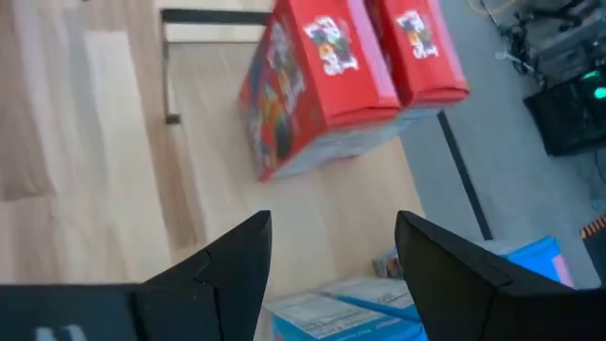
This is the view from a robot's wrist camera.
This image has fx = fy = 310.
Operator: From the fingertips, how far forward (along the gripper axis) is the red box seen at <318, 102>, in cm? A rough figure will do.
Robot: 4 cm
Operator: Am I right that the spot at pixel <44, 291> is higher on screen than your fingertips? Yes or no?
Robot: No
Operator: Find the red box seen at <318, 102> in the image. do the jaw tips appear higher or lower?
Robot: Lower
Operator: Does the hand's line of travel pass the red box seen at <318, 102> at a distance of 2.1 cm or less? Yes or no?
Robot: No
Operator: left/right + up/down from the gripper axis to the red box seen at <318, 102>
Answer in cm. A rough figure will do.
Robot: Left 1 cm, then up 4 cm
